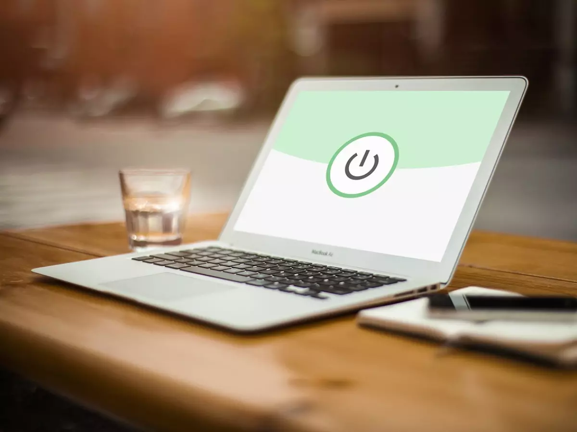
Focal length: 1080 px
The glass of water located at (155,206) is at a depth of 1266 millimeters.
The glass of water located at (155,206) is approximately 75 millimeters in width.
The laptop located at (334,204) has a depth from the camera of 1135 millimeters.
